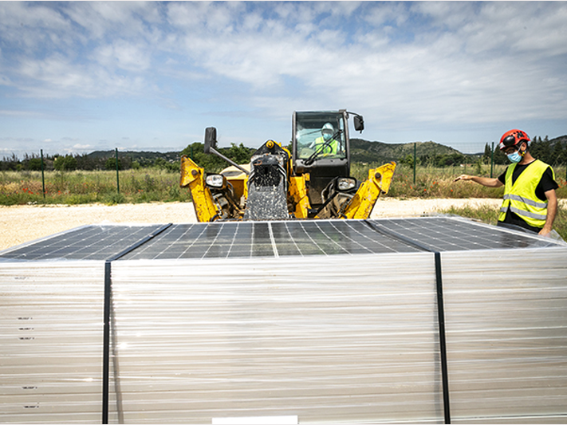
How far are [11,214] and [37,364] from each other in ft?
46.7

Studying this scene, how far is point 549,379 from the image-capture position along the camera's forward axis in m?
2.35

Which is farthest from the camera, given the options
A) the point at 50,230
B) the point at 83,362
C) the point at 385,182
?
the point at 50,230

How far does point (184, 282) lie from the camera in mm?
2110

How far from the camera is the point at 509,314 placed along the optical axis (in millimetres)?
2288

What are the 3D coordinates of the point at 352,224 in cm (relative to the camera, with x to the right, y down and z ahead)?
(62, 11, 329)

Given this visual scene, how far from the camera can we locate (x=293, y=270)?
2135 millimetres

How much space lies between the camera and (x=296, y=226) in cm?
326

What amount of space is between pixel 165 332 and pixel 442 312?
1637mm

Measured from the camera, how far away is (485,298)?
227 centimetres

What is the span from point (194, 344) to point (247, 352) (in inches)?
12.5

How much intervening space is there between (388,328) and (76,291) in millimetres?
1850

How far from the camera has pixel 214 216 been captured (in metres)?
6.30

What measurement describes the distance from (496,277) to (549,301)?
389 mm

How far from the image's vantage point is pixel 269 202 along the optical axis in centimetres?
580

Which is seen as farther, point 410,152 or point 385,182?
point 410,152

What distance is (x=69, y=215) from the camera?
42.3 ft

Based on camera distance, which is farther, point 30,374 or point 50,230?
point 50,230

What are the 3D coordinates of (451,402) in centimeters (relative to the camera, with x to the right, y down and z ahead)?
(102, 115, 225)

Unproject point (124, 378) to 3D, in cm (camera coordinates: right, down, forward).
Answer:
(-94, 98, 213)

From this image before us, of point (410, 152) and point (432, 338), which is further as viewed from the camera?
point (410, 152)

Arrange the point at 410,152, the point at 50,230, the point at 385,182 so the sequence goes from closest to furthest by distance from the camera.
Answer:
the point at 385,182, the point at 50,230, the point at 410,152

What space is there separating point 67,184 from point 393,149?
29216mm
